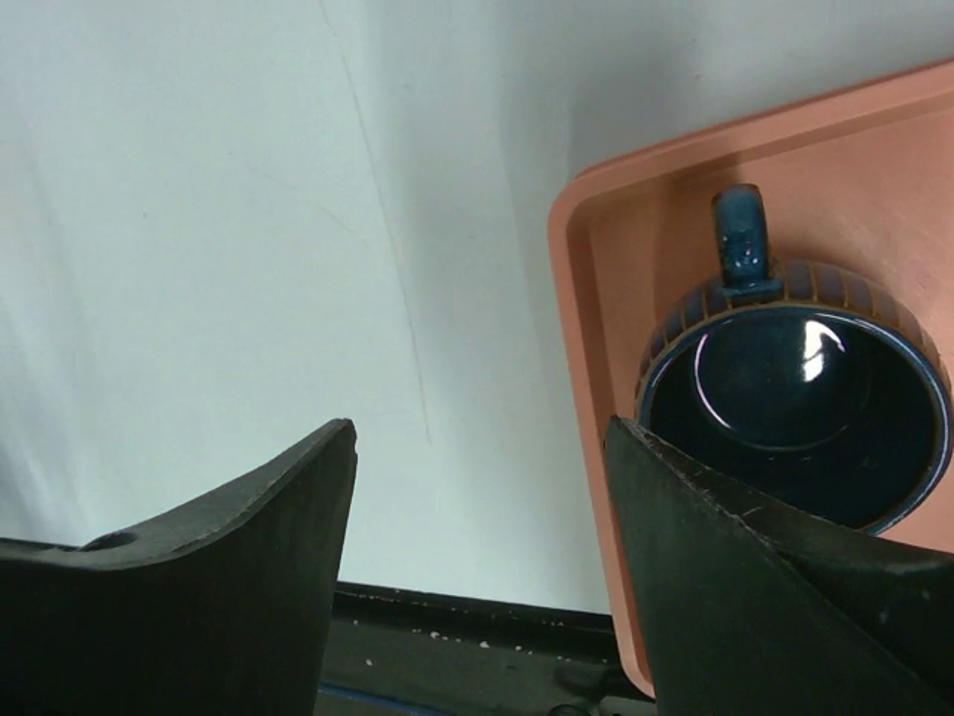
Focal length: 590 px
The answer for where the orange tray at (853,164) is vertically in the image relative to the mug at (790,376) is up.
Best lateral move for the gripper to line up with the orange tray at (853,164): right.
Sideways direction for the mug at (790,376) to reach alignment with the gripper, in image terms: left.
